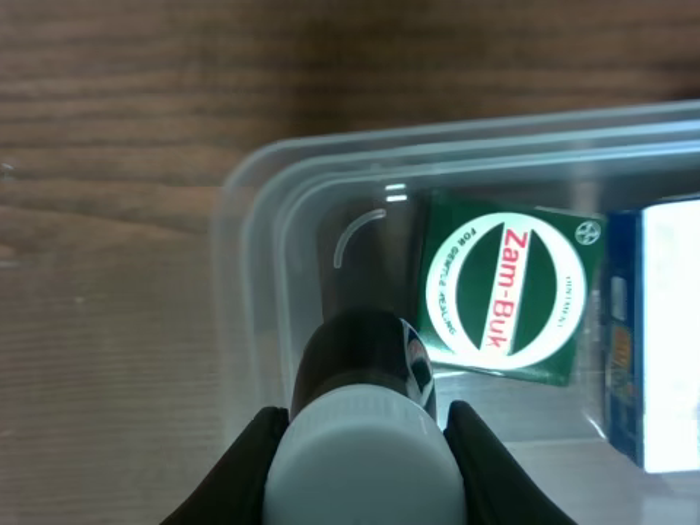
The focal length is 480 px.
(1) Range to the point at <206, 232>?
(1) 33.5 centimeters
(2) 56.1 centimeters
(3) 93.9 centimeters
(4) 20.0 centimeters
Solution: 4
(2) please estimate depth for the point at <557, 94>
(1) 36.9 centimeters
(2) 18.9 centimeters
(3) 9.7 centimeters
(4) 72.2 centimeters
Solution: 2
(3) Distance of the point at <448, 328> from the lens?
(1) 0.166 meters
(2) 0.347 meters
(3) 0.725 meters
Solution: 1
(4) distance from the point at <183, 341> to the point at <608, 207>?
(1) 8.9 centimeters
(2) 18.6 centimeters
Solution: 2
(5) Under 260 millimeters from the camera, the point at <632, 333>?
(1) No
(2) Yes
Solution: 2
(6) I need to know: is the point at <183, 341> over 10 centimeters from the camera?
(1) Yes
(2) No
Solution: 1
